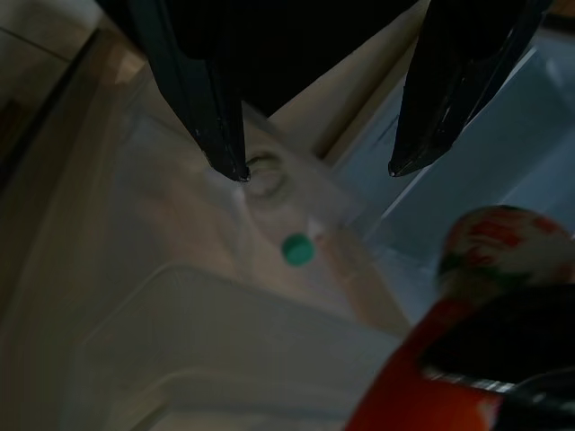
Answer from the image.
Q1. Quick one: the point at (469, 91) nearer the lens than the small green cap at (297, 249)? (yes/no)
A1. Yes

